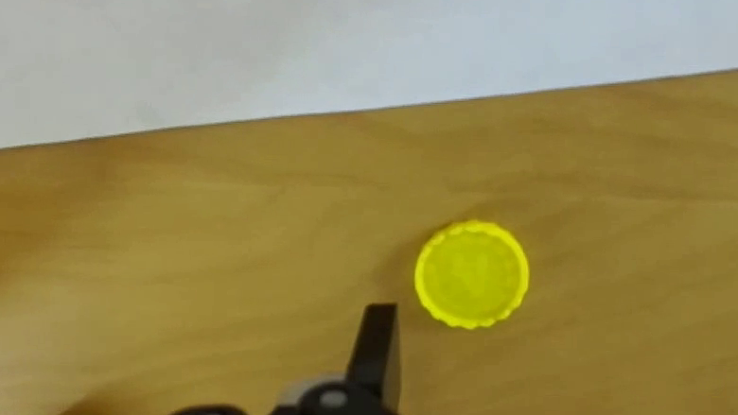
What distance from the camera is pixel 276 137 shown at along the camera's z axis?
0.186 metres

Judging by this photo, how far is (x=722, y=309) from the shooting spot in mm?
194

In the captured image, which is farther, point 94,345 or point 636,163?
point 94,345

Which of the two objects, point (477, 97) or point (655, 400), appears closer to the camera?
point (477, 97)

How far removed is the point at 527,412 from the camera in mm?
211

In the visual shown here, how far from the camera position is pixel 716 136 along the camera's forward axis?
6.93 inches

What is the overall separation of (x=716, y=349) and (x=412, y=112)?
117mm

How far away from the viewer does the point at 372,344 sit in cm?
13.6

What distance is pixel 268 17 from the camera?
175 mm

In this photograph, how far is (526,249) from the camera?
192 mm

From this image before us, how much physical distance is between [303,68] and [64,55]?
0.058 m

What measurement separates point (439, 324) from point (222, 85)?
0.089 m

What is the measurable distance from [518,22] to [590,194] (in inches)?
1.98

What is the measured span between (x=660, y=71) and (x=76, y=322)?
176 millimetres

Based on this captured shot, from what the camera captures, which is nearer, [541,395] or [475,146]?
[475,146]

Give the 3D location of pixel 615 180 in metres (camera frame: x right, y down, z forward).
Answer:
(0.067, -0.008, 0.182)

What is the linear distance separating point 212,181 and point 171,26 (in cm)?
4.0

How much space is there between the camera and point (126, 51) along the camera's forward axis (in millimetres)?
181

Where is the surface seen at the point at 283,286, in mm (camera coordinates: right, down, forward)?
(-24, 23, 201)

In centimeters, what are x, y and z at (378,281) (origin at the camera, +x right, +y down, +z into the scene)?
(0.3, 2.1, 19.9)

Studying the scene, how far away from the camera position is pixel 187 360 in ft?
0.695
